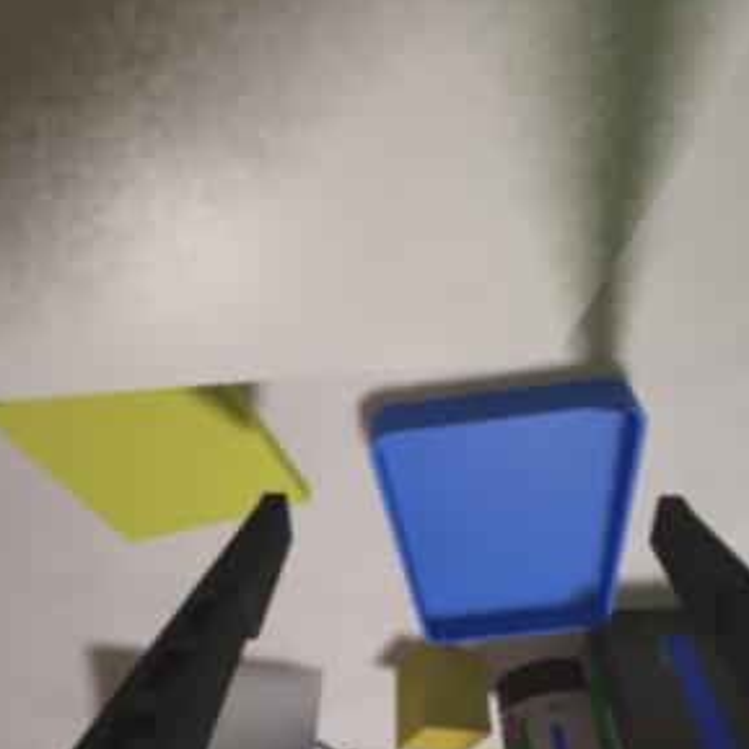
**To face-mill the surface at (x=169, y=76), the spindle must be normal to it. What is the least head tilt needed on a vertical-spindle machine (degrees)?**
approx. 26 deg

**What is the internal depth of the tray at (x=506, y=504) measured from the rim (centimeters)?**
approx. 0.9 cm

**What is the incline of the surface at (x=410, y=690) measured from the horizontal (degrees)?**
approx. 90 deg

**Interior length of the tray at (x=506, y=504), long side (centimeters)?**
approx. 12.6 cm

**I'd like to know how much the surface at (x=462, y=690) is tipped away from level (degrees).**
approx. 90 deg

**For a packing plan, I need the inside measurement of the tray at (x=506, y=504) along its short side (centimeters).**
approx. 7.3 cm

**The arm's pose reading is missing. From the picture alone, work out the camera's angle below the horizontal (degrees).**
approx. 50 deg

